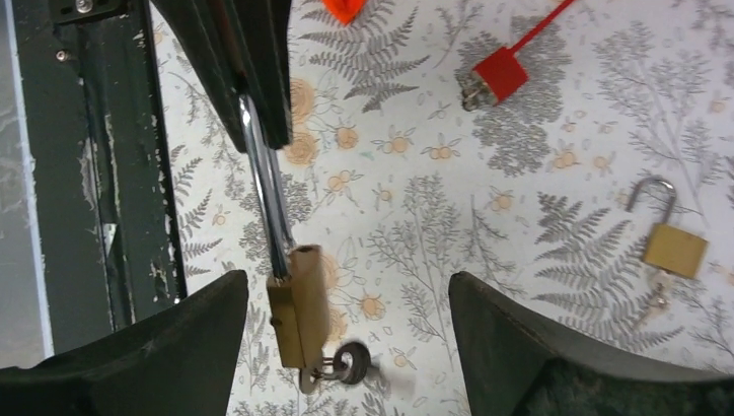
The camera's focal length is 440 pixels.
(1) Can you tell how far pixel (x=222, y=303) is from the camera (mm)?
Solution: 118
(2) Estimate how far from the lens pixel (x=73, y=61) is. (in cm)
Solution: 38.6
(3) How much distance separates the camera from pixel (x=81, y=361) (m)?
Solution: 0.070
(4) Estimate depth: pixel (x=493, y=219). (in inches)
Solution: 13.8
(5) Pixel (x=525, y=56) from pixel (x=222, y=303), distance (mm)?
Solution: 330
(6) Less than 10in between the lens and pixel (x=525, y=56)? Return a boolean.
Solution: false
